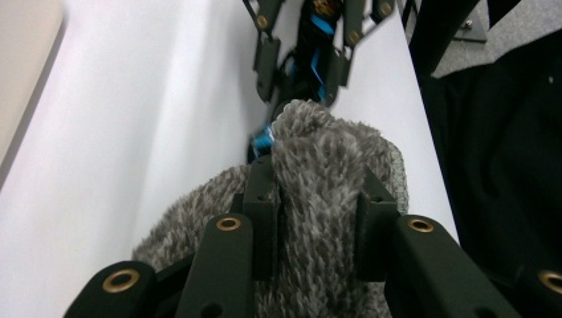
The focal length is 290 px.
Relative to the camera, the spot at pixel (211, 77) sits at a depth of 9.1 inches.
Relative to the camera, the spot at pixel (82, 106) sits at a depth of 8.3 inches.
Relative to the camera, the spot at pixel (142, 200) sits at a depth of 7.4 inches.
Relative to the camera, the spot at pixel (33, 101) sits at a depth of 8.2 inches.
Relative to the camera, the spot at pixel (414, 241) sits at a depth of 2.6 inches.
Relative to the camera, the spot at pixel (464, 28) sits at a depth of 46.7 inches.
